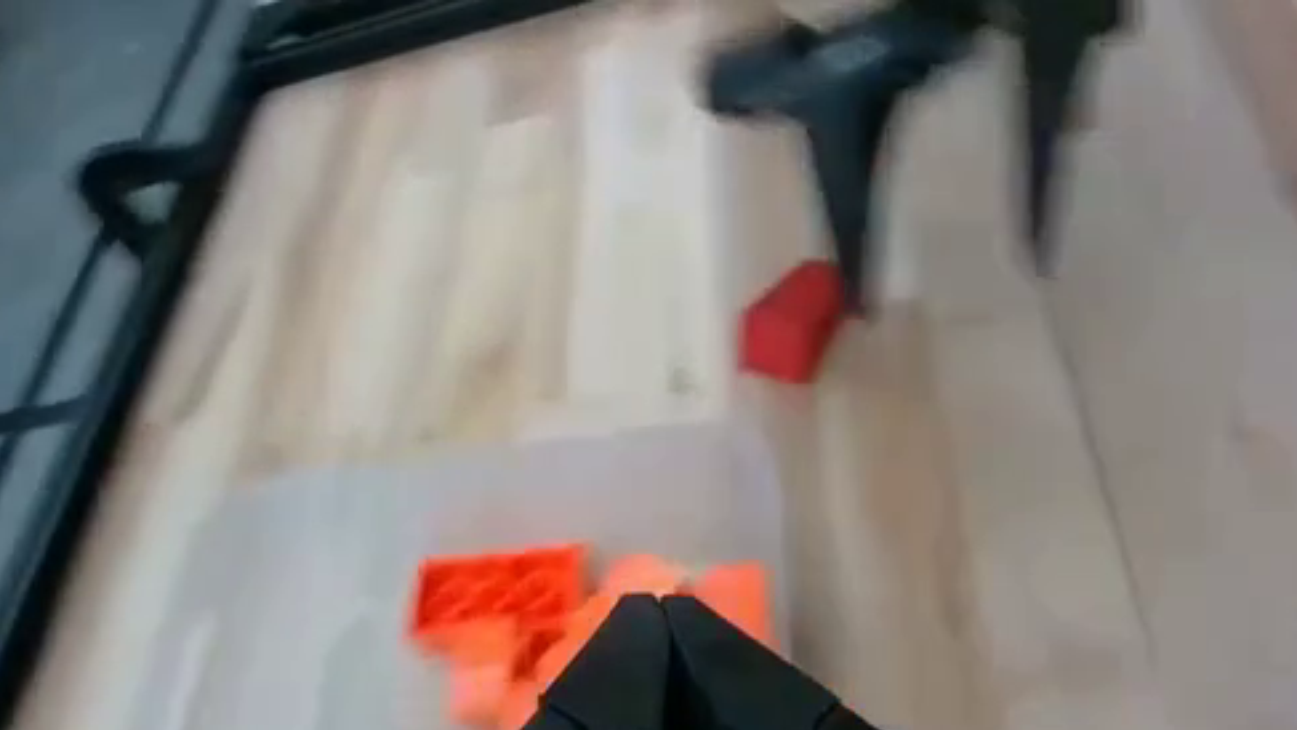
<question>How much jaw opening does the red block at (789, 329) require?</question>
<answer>3.6 centimeters</answer>
